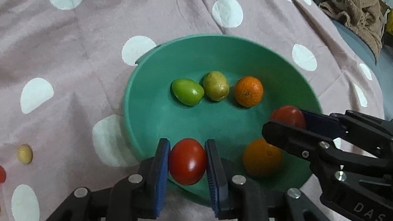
<question>If you stretched a string from the green fruit at pixel x=187, y=91 straight to the red tomato at pixel x=188, y=161, how long would it be? A rough figure will do. Reply in plain English.</question>
<answer>Roughly 6 inches in a straight line.</answer>
<question>Need the closer of the green fruit at pixel x=187, y=91 and the red tomato at pixel x=188, y=161 to the camera. Reply in plain English.</question>
<answer>The red tomato, it seems.</answer>
<question>Camera-to-yellow-green fruit at pixel x=216, y=85 range? A rough figure will do. Reply in plain English.</question>
<answer>Looks like 9 inches.</answer>
<question>Does the yellow-green fruit at pixel x=216, y=85 fit in 3 inches of space side to side? Write 1 for yes and 0 for no.</question>
<answer>1</answer>
